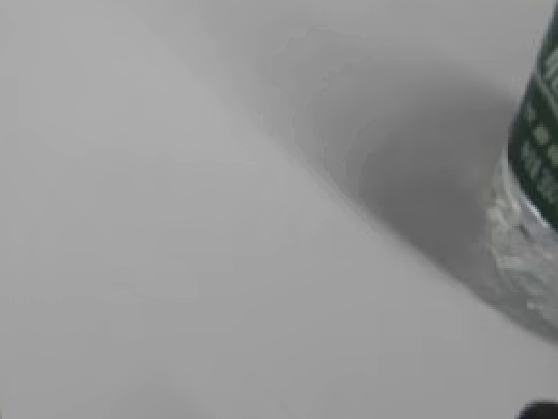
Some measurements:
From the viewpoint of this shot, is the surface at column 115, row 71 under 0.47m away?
yes

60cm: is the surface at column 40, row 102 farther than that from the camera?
no

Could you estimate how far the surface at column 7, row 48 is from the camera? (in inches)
~10.2in

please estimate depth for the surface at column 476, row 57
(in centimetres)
~27.2cm

